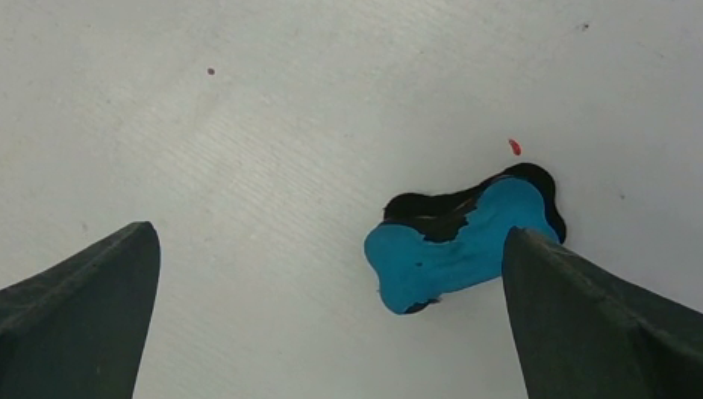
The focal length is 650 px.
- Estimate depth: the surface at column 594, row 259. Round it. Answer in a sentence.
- The distance from the camera to the surface at column 594, row 259 is 26 cm.
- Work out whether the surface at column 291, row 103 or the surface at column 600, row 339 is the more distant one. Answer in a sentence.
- For the surface at column 291, row 103 versus the surface at column 600, row 339, the deeper object is the surface at column 291, row 103.
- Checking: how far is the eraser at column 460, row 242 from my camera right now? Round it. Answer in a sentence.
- From the lens, the eraser at column 460, row 242 is about 25 cm away.
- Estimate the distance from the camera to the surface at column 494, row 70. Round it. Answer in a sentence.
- The surface at column 494, row 70 is at a depth of 26 cm.
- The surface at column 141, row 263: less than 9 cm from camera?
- no
